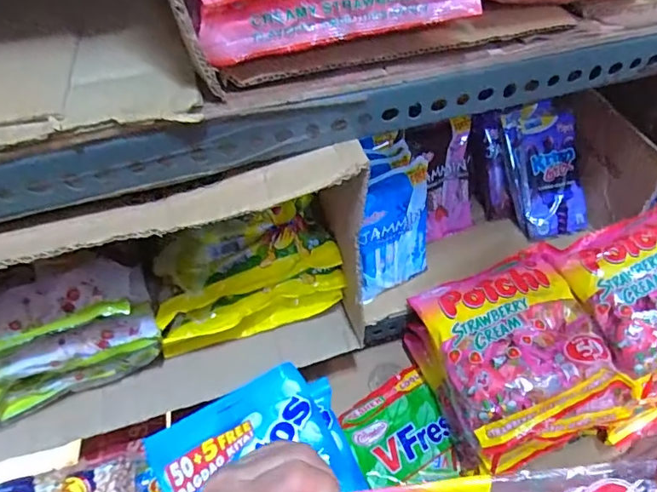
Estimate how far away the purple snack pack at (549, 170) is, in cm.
60.2
